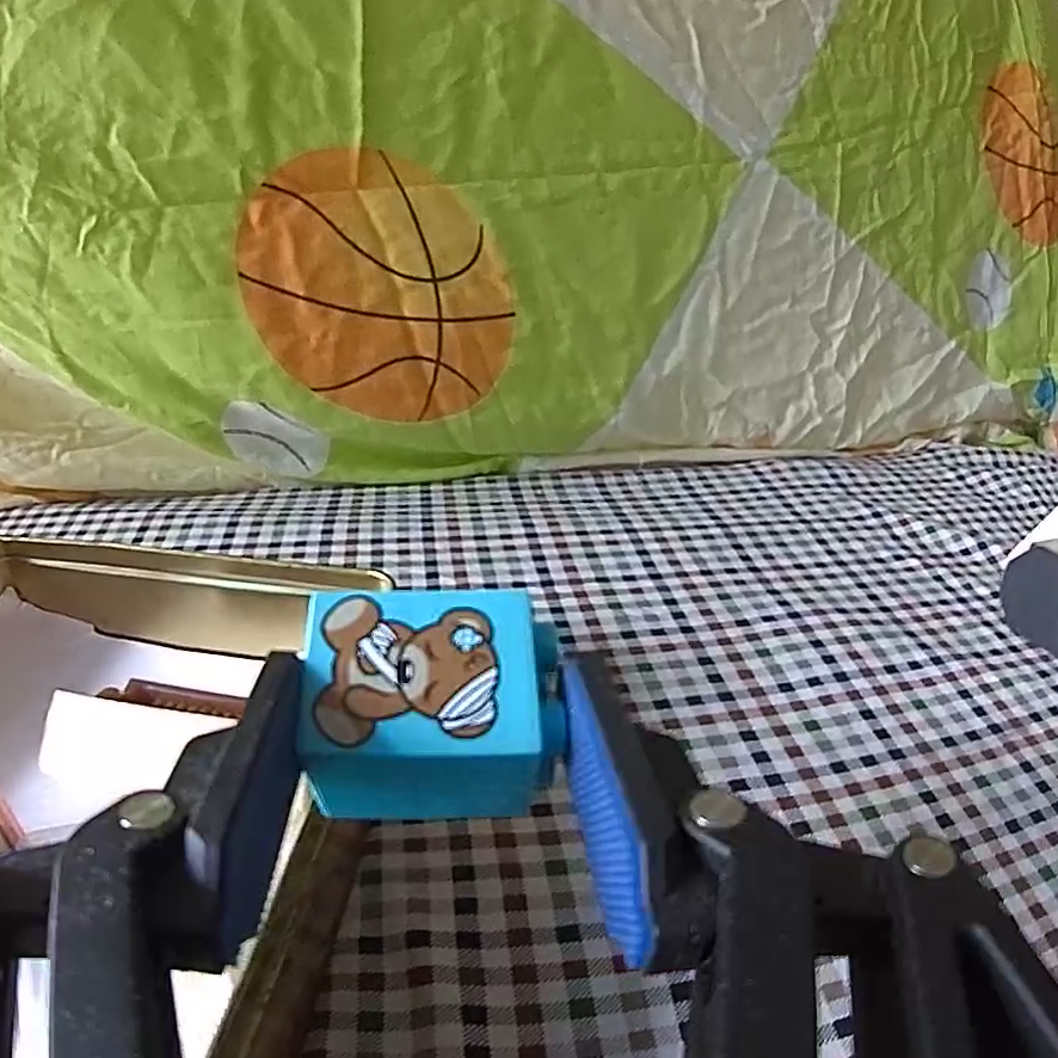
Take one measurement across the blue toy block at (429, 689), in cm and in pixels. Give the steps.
Real size ≈ 3.9 cm
Opposite edges: (428, 591), (431, 818)
Size in the image = √((431 - 428)² + (818 - 591)²) = 227 px
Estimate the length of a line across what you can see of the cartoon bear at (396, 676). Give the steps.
Real size ≈ 2.6 cm
Opposite edges: (333, 670), (497, 686)
Size in the image = √((497 - 333)² + (686 - 670)²) = 165 px
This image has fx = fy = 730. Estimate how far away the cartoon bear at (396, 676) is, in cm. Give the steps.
Distance = focal length × real size / size in the image = 730 × 2.6 / 165 = 11.5 cm
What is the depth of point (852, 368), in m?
0.46
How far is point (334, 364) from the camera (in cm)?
40.5
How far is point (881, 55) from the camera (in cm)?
37.3
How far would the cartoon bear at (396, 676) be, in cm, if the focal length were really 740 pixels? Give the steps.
Distance = focal length × real size / size in the image = 740 × 2.6 / 165 = 11.7 cm
